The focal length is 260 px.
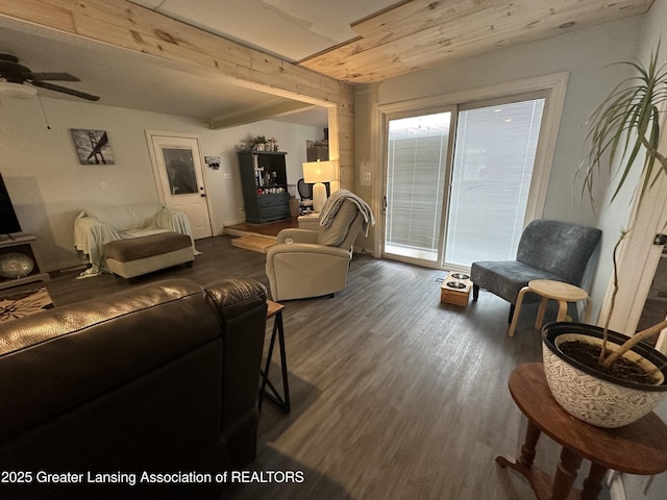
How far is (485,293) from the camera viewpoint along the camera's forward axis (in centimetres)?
287

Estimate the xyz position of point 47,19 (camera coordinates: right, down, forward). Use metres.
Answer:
(-1.60, -1.29, 1.45)

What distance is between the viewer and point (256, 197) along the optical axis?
19.3 ft

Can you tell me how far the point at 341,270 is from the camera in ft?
8.96

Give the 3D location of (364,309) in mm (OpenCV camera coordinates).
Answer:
(303, 590, 2557)

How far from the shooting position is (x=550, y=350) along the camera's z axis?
83 centimetres

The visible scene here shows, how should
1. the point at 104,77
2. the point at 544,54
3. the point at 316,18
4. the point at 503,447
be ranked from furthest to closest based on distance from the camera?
the point at 104,77 > the point at 544,54 > the point at 316,18 > the point at 503,447

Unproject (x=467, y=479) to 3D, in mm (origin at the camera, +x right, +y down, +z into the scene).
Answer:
(588, 1009, 1141)

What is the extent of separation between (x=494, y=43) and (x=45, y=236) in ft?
19.8

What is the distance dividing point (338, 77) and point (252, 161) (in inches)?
122

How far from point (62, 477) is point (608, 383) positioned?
134 centimetres

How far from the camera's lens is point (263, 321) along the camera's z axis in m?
0.91

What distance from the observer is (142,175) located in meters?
4.64

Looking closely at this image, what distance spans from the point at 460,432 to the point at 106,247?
426cm

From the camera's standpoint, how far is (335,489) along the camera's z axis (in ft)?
3.67

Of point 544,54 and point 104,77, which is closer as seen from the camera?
point 544,54

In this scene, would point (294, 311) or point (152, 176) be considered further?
point (152, 176)

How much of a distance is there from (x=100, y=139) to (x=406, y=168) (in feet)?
15.6

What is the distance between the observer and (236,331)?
0.82 meters

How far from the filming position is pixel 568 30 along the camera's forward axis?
226 centimetres

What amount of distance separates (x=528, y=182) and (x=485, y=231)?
2.18 feet

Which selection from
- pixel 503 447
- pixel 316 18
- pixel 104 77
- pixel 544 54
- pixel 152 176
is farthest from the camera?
pixel 152 176

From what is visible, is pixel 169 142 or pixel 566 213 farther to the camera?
pixel 169 142
